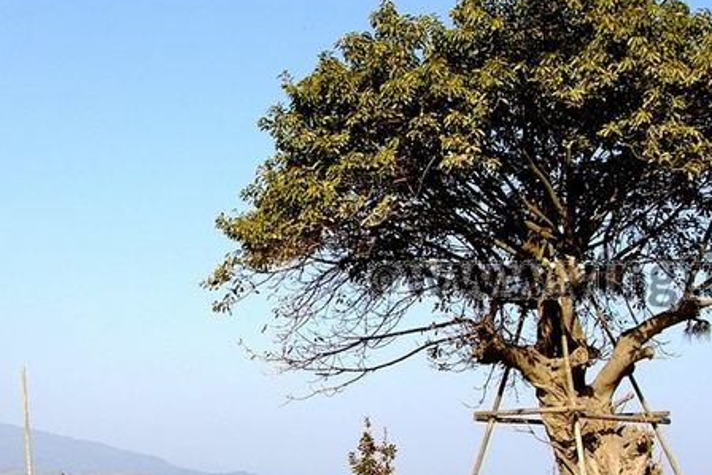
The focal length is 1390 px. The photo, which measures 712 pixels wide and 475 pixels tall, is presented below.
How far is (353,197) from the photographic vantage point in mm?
24545

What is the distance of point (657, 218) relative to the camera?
2628 cm

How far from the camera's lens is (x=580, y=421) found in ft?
83.4

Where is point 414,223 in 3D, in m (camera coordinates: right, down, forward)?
(1.05, -0.26, 25.77)

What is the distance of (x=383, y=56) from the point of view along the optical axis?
24965mm

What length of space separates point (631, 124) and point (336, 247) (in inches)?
231

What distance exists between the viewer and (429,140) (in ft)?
79.3

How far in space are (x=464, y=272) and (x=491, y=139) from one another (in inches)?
118

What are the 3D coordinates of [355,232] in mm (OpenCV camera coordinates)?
(-25, -86, 25507)

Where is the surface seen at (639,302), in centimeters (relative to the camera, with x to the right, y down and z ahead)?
(529, 123, 2655)

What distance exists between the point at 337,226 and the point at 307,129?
77.7 inches

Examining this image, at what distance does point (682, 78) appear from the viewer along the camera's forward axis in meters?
23.4

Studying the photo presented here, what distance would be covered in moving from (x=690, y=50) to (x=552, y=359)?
20.4 ft

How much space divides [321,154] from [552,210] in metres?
4.45

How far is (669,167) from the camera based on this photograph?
78.3ft

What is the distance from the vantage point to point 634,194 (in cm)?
2569

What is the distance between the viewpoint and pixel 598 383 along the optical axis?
26.3 meters

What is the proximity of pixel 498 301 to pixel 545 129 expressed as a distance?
350cm
